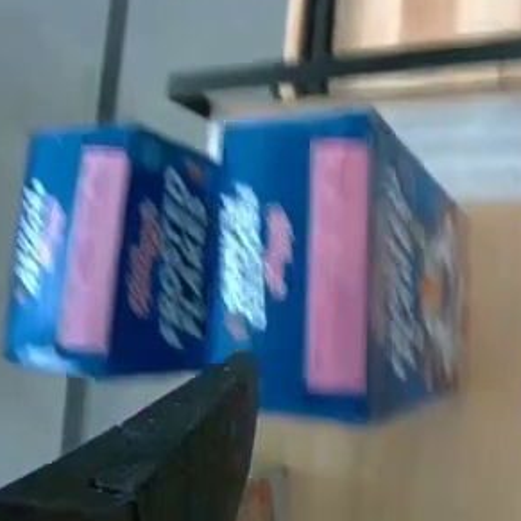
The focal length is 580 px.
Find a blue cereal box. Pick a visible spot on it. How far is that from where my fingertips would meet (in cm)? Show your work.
Where the fingertips would meet: pixel (397, 377), depth ≈ 11.0 cm
Blue cereal box: pixel (113, 262), depth ≈ 15.6 cm
Forward = object depth - fingertip depth = 15.6 - 11.0 = 4.6 cm
Right of the fingertips ≈ -7.2 cm
Down from the fingertips ≈ -2.3 cm
Total distance = √(forward² + right² + down²) = √(4.6² + (-7.2)² + (-2.3)²) = 8.8 cm
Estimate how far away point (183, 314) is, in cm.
18.3
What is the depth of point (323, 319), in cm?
12.5
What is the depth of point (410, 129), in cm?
25.3
